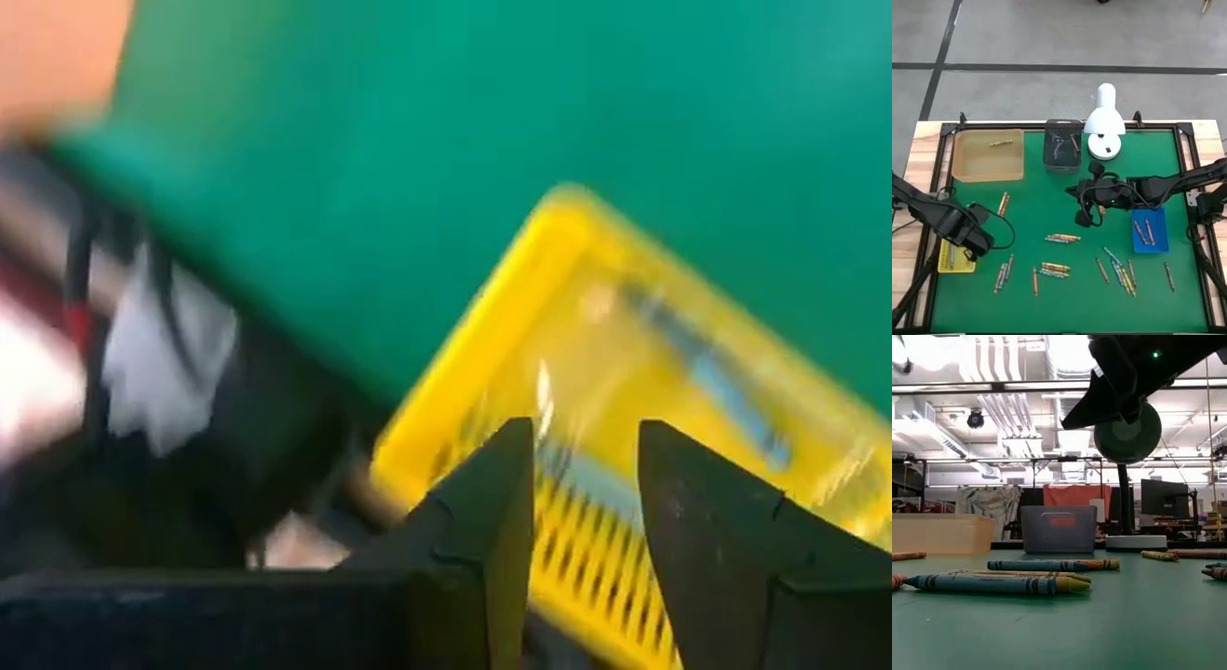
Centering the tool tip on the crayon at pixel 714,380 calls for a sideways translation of 5.5 centimeters right.
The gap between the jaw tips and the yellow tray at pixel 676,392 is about 12.3 centimeters.
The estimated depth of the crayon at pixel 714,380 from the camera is 21.9 centimeters.
